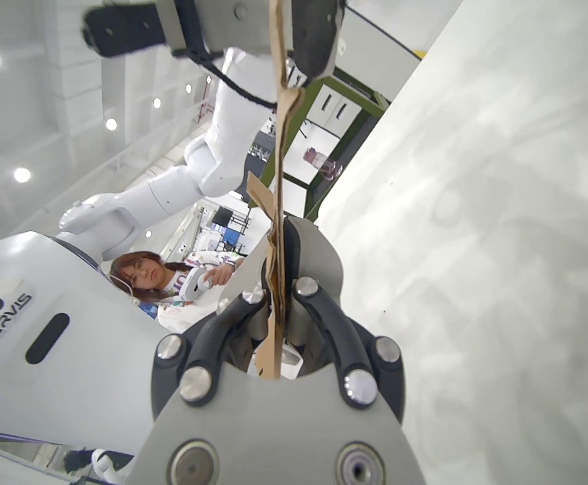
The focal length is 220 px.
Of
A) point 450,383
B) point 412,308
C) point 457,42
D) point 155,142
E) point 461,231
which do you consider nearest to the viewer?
point 450,383

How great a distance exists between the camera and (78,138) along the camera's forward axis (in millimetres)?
3664

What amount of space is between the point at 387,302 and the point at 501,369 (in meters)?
0.143

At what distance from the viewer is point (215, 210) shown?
220.94 inches

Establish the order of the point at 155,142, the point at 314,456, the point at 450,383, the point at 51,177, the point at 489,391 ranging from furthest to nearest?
the point at 155,142
the point at 51,177
the point at 450,383
the point at 489,391
the point at 314,456

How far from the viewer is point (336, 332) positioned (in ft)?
0.227

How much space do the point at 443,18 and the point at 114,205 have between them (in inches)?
88.59

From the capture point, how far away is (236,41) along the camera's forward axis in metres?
0.139

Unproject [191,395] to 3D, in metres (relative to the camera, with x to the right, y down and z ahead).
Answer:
(-0.024, 0.042, 0.052)

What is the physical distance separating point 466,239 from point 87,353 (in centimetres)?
50.4

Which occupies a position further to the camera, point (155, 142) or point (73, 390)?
point (155, 142)

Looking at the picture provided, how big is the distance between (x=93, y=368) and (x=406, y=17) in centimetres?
308.6

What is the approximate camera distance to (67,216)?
15.67 inches

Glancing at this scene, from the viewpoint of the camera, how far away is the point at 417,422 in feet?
0.626

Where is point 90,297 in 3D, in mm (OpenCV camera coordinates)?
(-304, 109, 319)

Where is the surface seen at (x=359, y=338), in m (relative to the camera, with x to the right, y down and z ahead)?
(0.023, 0.035, 0.068)

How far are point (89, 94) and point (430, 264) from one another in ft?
17.753

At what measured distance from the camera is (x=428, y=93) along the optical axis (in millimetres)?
349

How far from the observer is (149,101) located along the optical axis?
15.370 ft

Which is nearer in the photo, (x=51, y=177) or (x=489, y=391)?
(x=489, y=391)

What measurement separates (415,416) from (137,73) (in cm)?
582.3

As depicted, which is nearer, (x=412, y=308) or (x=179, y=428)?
(x=179, y=428)

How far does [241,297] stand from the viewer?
79 millimetres
